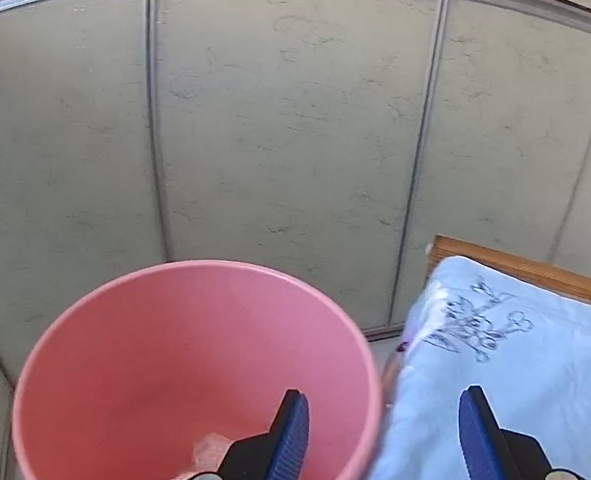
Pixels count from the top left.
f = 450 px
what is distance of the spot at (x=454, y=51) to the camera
~60 cm.
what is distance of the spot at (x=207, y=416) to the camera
~40 cm.
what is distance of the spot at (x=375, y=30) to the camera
~57 cm.
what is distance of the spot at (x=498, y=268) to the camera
~35 cm.
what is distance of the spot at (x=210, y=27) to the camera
~52 cm.
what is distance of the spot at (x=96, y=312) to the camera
~30 cm.
